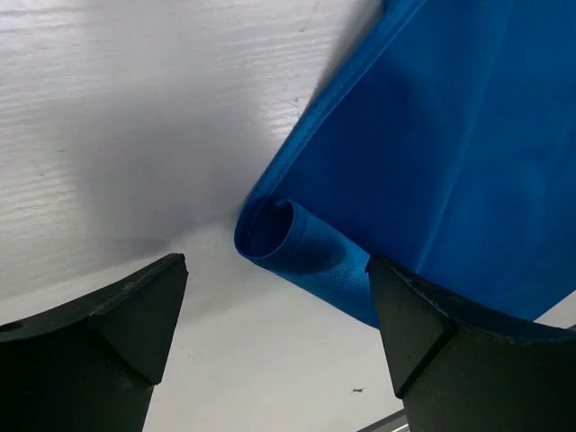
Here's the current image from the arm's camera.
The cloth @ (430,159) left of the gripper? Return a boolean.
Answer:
false
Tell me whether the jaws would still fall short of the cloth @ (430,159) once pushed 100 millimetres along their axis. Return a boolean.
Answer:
false
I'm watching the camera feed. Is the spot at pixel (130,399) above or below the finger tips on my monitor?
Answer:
below
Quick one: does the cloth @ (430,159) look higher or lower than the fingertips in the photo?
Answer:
higher
